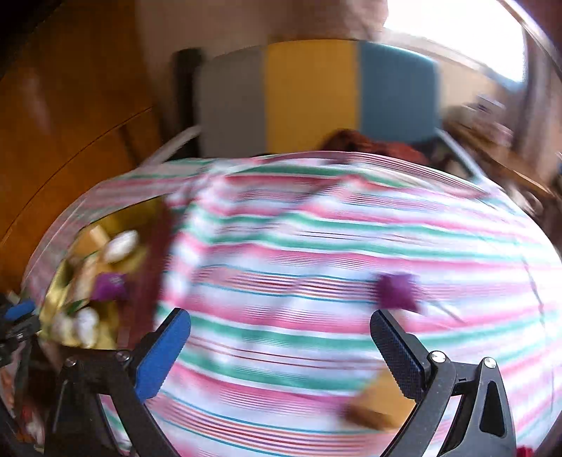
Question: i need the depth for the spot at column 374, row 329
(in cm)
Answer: The camera is 10.5 cm from the spot at column 374, row 329.

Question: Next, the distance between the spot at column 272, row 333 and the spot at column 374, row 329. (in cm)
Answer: My estimate is 13.8 cm.

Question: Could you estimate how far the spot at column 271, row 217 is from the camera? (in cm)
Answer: I'd say 33.8 cm.

